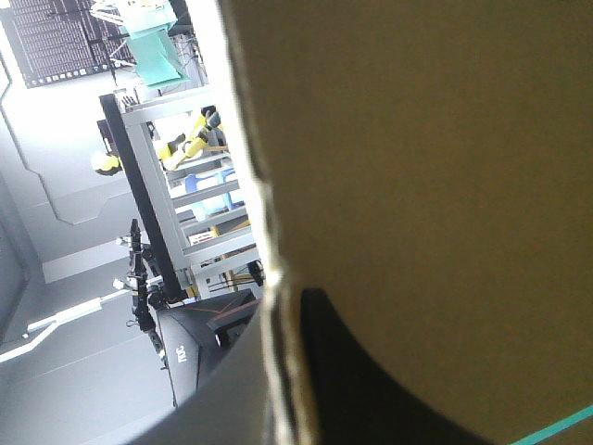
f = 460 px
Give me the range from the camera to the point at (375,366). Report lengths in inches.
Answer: 3.1
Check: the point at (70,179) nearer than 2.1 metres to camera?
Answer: nope
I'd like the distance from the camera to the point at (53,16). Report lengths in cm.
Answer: 446.1
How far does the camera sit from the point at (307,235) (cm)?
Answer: 11.0
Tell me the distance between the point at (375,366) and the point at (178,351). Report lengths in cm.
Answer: 153.4
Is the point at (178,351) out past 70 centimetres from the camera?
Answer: yep
